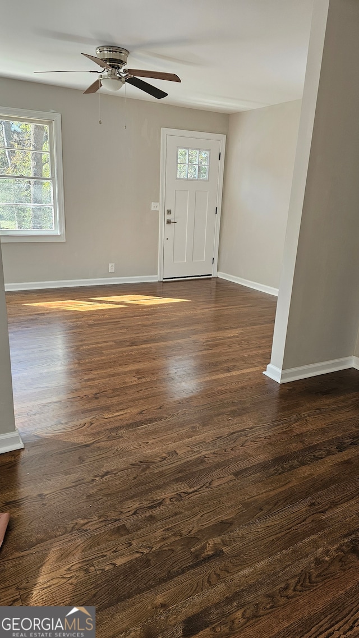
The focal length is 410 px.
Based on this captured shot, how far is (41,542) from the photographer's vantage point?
5.41 feet

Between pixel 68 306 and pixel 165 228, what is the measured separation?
88.2 inches

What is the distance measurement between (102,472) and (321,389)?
185cm

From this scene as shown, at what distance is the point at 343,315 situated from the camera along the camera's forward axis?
339 cm

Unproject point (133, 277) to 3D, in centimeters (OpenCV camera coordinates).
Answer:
(-73, -65, 638)

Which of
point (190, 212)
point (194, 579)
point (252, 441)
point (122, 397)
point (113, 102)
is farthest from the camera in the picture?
point (190, 212)

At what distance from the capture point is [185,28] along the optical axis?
3.16 metres

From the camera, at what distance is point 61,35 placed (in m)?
3.37

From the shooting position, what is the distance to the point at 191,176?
6.46 m

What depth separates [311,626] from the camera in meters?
1.37

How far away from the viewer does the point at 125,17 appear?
2986 mm

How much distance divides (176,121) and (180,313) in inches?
124

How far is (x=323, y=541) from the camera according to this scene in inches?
67.7

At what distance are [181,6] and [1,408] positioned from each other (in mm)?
2857

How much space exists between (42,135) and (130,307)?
99.8 inches

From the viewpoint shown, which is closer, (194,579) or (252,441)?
(194,579)

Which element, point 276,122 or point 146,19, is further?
point 276,122

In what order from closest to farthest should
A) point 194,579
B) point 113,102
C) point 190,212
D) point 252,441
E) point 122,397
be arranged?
point 194,579 < point 252,441 < point 122,397 < point 113,102 < point 190,212

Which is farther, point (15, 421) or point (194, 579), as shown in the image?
point (15, 421)

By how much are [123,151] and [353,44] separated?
3.71 m

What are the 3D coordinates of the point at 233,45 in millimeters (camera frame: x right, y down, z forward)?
(460, -2321, 3451)

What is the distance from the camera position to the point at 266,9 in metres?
2.77

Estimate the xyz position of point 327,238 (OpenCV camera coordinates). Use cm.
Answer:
(110, -60, 304)
